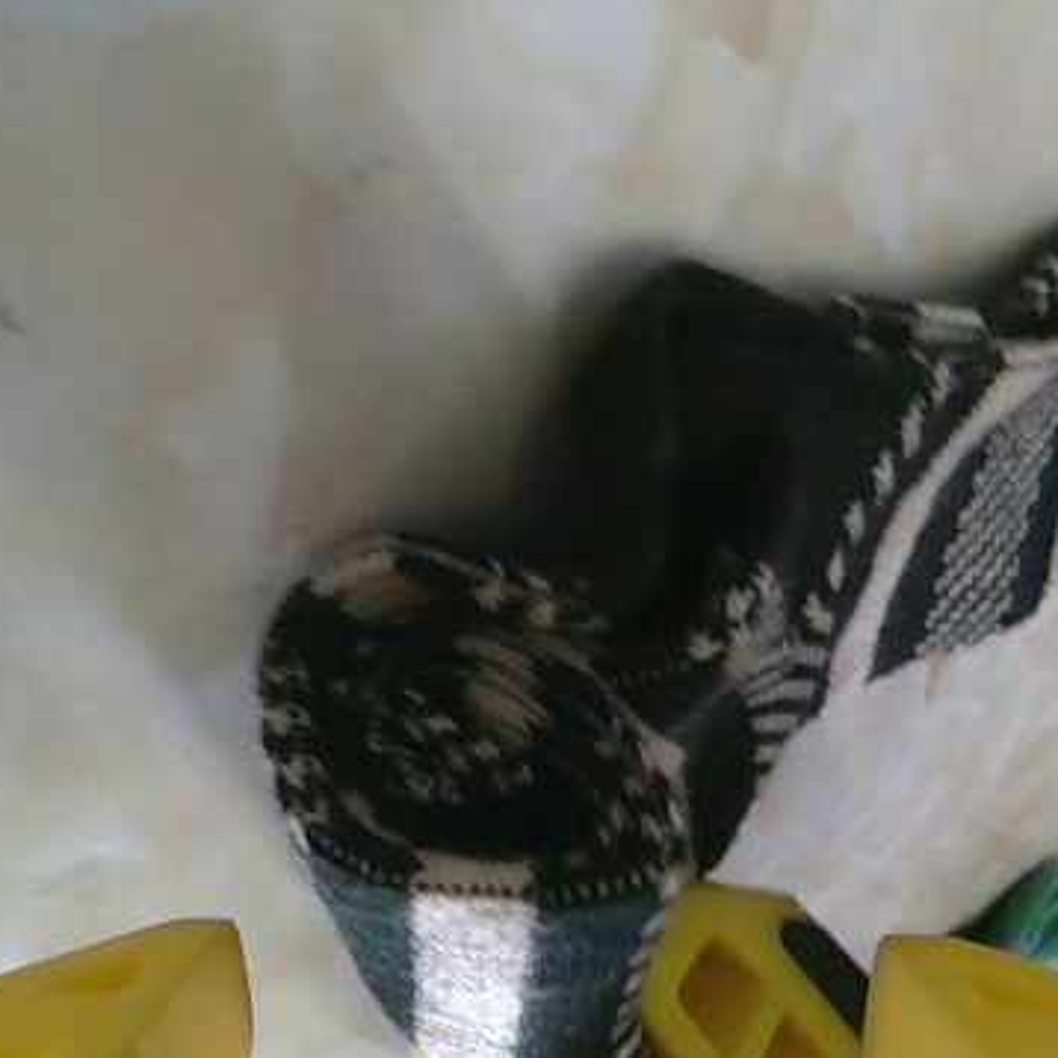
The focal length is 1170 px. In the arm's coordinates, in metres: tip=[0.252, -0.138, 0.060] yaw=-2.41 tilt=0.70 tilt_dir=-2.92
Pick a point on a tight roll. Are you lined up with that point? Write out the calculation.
Tight roll: pixel (486, 790)
Going straight down, the gripper lands at: (481, 883)
Error right in the picture ≈ 0.005 m
Error up in the picture ≈ 0.003 m
Picture right, in the arm's axes = (cos(yaw), sin(yaw)) = (cos(-2.41), sin(-2.41)) = (-0.744, -0.668)
Picture up, in the arm's axes = (-sin(yaw), cos(yaw)) = (0.668, -0.744)
Move = error right * picture right + error up * picture up = 0.005 * (-0.744, -0.668) + 0.003 * (0.668, -0.744) = (-0.002, -0.006) m
Goal = tip + move = (0.252, -0.138) + (-0.002, -0.006) = (0.250, -0.144) m
Length of the move = sqrt((-0.002)^2 + (-0.006)^2) = 0.006 m
Lined up (within 0.02 m)? 0.006 < 0.02, so yes
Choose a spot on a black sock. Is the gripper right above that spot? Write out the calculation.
Black sock: pixel (1015, 435)
Going straight down, the gripper lands at: (481, 883)
Error right in the picture ≈ 0.093 m
Error up in the picture ≈ -0.003 m
Picture right, in the arm's axes = (cos(yaw), sin(yaw)) = (cos(-2.41), sin(-2.41)) = (-0.744, -0.668)
Picture up, in the arm's axes = (-sin(yaw), cos(yaw)) = (0.668, -0.744)
Move = error right * picture right + error up * picture up = 0.093 * (-0.744, -0.668) + (-0.003) * (0.668, -0.744) = (-0.071, -0.060) m
Goal = tip + move = (0.252, -0.138) + (-0.071, -0.060) = (0.181, -0.198) m
Length of the move = sqrt((-0.071)^2 + (-0.060)^2) = 0.093 m
Lined up (within 0.02 m)? 0.093 >= 0.02, so no
